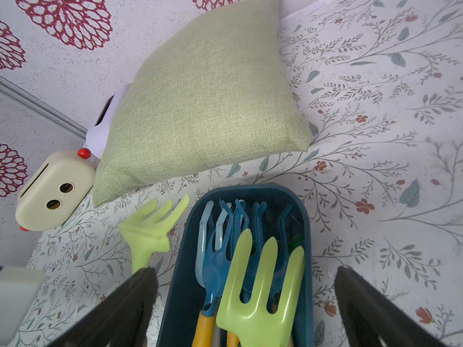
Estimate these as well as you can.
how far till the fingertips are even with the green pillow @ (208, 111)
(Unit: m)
0.217
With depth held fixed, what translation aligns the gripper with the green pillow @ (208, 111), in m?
left by 0.055, then up by 0.034
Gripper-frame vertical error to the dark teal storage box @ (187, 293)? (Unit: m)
down by 0.151
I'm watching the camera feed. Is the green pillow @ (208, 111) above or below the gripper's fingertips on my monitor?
Above
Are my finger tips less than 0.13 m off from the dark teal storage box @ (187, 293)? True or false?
False
